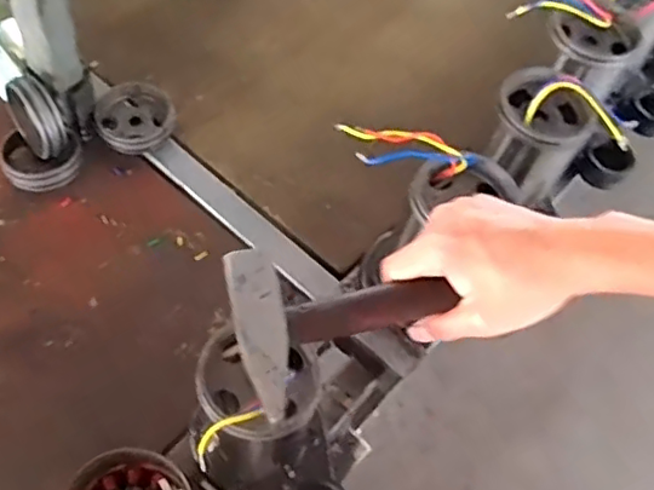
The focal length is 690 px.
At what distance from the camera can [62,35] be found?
2.191 ft

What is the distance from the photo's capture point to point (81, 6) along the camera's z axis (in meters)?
0.893

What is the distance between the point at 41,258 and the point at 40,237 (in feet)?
0.087

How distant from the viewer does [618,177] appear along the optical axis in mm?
836

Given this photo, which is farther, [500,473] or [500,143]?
[500,473]

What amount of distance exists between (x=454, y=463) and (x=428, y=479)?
0.064 meters

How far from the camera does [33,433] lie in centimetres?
63.5

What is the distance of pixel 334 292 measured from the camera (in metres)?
0.740

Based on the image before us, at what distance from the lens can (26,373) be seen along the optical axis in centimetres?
65.7

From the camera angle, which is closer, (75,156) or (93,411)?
(93,411)

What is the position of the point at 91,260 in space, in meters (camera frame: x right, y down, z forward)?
(-0.256, 0.017, 0.723)

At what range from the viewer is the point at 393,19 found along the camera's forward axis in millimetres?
974

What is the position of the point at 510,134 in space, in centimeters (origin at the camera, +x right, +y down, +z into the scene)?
(16.7, -10.2, 65.1)

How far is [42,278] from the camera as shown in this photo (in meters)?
0.706

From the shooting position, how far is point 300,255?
0.749 meters

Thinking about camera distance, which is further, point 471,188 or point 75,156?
point 75,156

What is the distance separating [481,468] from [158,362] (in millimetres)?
969

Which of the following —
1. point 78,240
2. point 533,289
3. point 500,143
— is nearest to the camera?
point 533,289

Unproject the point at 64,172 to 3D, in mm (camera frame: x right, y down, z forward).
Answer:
(-297, -82, 752)

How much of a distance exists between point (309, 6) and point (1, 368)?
0.630 metres

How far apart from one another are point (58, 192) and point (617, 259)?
23.23 inches

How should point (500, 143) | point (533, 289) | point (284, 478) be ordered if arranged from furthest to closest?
point (500, 143)
point (284, 478)
point (533, 289)

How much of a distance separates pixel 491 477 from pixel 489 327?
1127 mm
